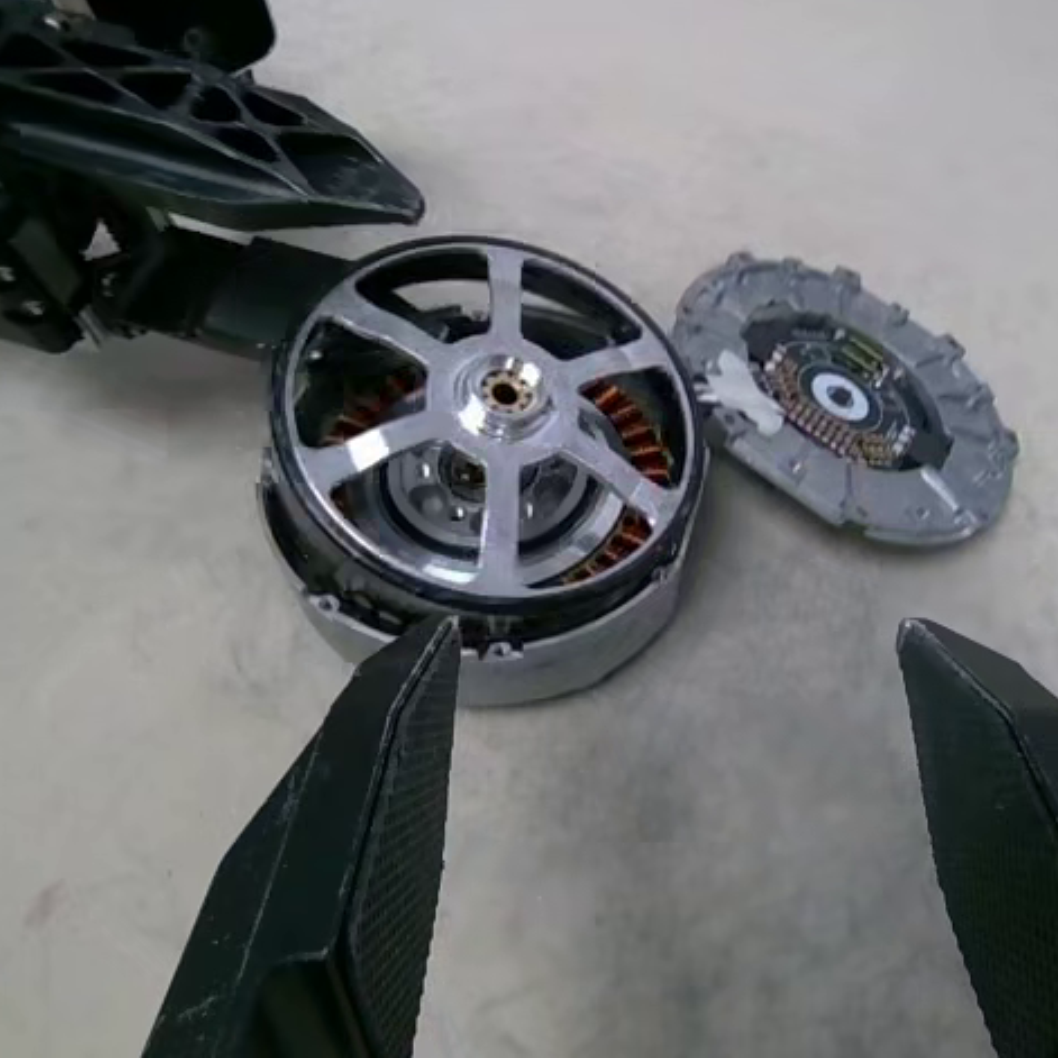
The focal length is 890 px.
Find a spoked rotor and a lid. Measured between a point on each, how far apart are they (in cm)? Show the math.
Spoked rotor: at (488, 443), depth ~ 16.1 cm
Lid: at (856, 418), depth ~ 20.8 cm
Difference in the image plane ~ 8.2 cm
Depth difference = 20.8 - 16.1 = 4.7 cm
Distance = sqrt(difference in the image plane**2 + depth difference**2) = sqrt(8.2**2 + 4.7**2) = 9.5 cm
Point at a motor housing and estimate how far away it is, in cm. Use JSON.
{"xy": [553, 636], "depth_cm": 15.7}
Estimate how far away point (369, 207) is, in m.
0.141
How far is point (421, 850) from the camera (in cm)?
8.2
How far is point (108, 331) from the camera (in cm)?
17.4
